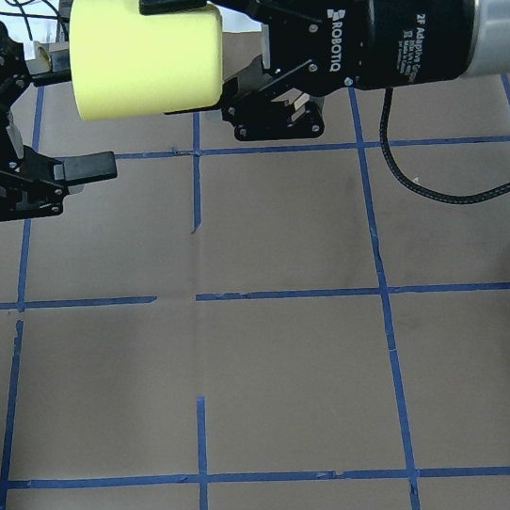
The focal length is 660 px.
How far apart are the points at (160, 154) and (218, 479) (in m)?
0.485
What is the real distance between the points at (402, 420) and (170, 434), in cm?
28.3
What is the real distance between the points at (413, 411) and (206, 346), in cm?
26.8
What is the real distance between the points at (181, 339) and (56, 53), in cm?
51.4
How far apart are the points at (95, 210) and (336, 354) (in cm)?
39.6
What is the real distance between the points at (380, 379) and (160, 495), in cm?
30.9
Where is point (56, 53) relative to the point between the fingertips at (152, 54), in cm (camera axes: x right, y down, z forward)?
-5.7, 0.4, -1.2
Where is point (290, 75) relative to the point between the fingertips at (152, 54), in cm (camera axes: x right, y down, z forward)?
8.3, 1.6, -0.7
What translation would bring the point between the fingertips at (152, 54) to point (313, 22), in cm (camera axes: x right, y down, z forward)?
9.1, -0.3, -3.8
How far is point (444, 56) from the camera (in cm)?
36.7
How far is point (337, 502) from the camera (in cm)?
76.8
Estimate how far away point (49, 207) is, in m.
0.494
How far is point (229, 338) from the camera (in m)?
0.859
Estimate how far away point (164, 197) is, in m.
0.953
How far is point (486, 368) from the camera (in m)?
0.827
